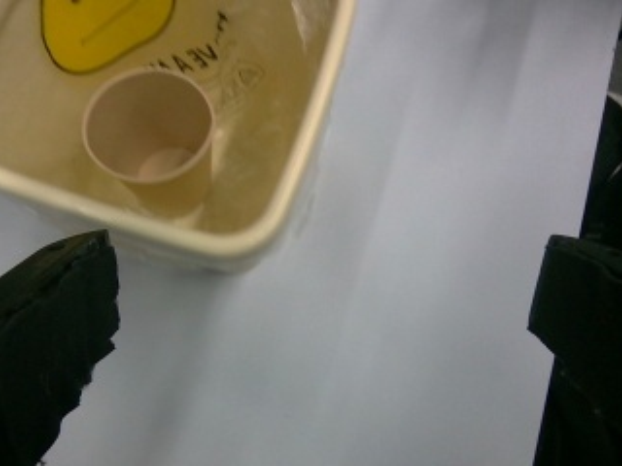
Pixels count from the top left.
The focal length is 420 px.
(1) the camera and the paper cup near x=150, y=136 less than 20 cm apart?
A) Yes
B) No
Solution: B
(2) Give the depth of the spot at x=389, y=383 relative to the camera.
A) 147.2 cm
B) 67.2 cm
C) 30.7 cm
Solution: C
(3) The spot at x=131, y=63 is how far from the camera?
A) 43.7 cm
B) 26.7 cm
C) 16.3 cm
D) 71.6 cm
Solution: B
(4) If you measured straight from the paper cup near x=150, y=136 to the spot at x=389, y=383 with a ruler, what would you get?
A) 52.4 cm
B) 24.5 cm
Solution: B
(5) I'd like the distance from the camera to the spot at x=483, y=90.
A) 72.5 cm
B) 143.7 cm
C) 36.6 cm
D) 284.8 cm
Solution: C
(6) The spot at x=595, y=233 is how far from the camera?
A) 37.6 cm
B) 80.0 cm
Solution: A
